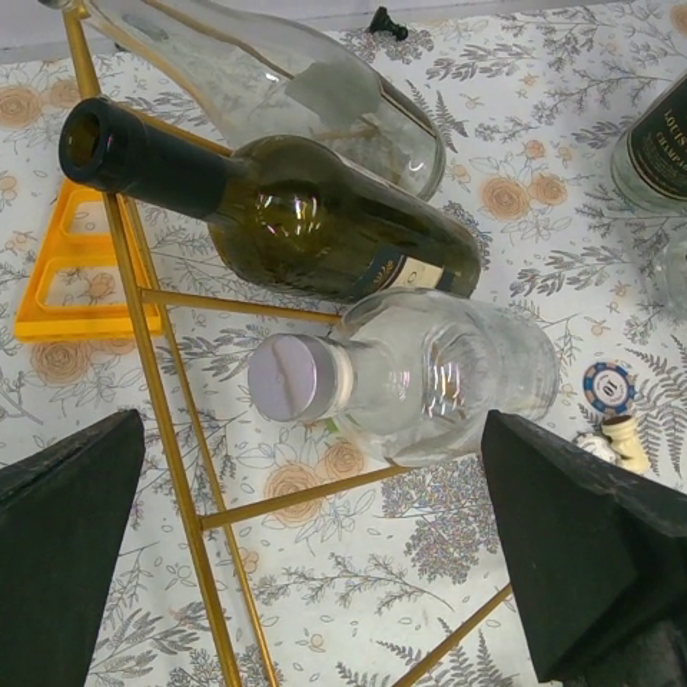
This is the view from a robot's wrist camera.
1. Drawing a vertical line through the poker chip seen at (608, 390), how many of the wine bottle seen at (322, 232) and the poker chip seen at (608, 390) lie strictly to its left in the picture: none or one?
one
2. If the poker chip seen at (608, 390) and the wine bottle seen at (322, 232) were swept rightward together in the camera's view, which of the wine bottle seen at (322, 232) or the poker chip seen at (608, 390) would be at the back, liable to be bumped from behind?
the wine bottle
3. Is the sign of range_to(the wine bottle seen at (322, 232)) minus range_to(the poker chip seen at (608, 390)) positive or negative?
negative
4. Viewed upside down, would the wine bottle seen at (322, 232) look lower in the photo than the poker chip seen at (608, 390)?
yes
